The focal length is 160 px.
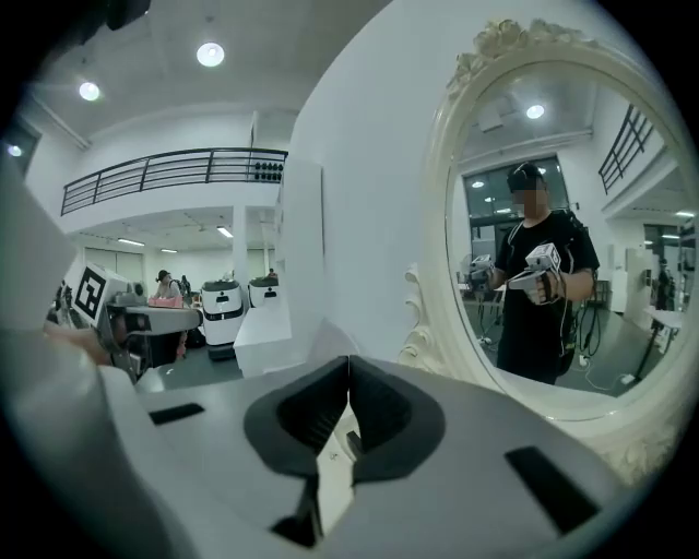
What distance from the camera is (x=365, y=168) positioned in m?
0.57

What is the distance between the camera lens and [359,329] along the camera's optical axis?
0.69m

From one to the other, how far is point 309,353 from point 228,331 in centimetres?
168.2

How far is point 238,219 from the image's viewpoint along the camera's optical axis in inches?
99.13

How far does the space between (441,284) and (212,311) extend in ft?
8.19

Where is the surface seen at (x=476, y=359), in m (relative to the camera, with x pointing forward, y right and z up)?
(0.231, 0.227, -0.148)

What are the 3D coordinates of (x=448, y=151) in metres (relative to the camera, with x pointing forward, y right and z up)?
(0.235, 0.185, 0.234)

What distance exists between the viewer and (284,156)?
287.6 centimetres

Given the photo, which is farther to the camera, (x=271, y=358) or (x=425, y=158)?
(x=271, y=358)

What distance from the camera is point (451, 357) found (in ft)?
0.83

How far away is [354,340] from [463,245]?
61.3 centimetres

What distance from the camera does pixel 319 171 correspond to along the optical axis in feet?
3.30

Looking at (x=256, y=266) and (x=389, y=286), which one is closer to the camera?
(x=389, y=286)

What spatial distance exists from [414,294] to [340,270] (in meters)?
0.54

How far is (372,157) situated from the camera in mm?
517

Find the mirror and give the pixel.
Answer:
(546, 218)

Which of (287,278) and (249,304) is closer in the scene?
(287,278)

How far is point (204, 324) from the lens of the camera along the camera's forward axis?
1.75m
